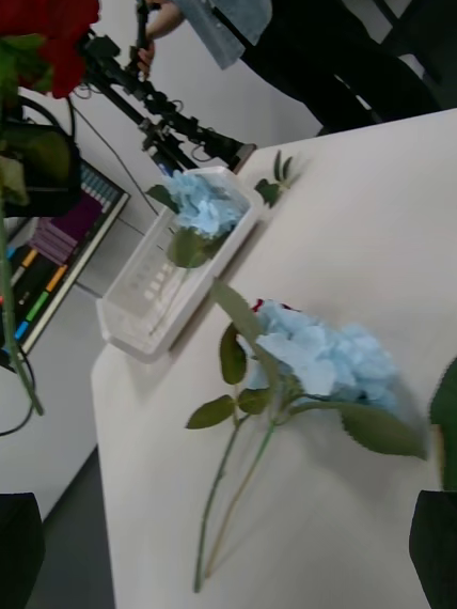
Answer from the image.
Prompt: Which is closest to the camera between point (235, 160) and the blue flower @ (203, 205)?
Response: Closer: the blue flower @ (203, 205)

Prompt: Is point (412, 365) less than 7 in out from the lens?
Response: no

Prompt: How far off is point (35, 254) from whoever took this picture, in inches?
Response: Roughly 78.9 in.

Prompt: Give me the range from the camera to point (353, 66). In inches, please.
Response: It's 54.9 in away.

